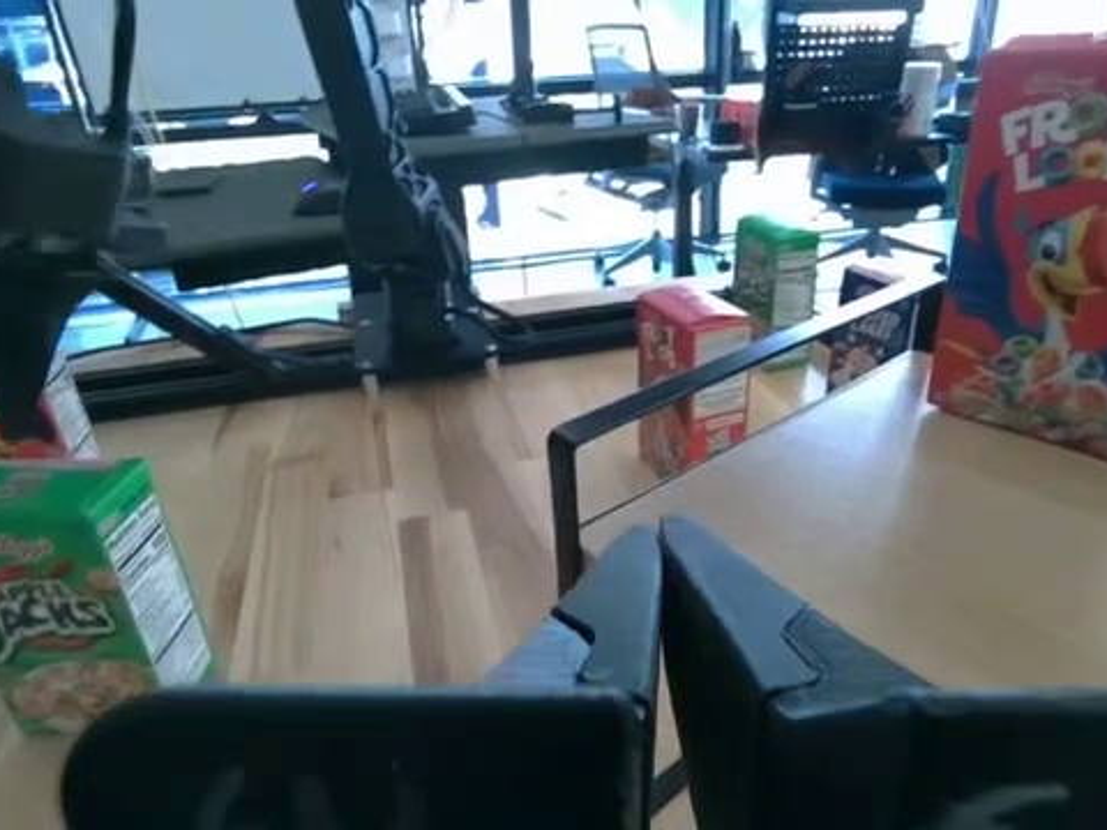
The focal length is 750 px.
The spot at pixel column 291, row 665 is 0 inches above the table.
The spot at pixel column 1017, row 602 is 6 inches above the table.
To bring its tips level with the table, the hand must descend 9 inches.
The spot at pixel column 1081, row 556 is 6 inches above the table.
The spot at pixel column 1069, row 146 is 10 inches above the table.
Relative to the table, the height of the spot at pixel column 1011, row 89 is 10 inches.
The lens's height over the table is 11 inches.
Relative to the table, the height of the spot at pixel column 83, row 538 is 5 inches.
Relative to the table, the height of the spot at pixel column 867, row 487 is 6 inches.
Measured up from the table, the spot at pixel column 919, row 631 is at 6 inches.
